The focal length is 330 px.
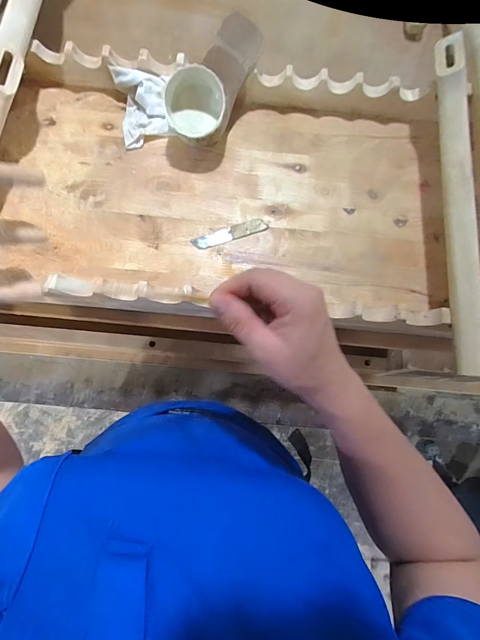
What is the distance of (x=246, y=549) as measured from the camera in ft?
0.709

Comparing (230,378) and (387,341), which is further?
(230,378)

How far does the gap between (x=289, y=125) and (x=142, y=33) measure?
0.310 metres

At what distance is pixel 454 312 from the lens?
371mm

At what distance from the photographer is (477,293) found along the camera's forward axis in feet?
1.164

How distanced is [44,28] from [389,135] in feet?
1.868

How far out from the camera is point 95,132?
1.546ft

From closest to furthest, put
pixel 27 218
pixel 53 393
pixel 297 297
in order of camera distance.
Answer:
pixel 297 297, pixel 27 218, pixel 53 393

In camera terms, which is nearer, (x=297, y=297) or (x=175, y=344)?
(x=297, y=297)

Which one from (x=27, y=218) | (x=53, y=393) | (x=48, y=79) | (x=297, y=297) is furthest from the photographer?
(x=53, y=393)

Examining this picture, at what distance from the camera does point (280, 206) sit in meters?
0.453

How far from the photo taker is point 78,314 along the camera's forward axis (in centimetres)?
45.3

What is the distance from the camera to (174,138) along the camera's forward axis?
469 mm

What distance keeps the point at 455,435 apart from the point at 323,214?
0.447 m

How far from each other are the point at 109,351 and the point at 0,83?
375mm

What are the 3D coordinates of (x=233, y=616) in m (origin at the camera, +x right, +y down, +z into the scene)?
(-0.003, 0.156, 0.174)

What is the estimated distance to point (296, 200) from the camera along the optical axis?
45.5 cm

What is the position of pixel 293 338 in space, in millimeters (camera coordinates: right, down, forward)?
(36, 13, 225)

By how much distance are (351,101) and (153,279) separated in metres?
0.379

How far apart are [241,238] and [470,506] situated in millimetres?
1091

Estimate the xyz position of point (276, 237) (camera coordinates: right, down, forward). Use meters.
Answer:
(0.049, -0.110, 0.443)

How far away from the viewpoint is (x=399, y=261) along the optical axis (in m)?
0.437

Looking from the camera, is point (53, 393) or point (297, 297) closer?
point (297, 297)
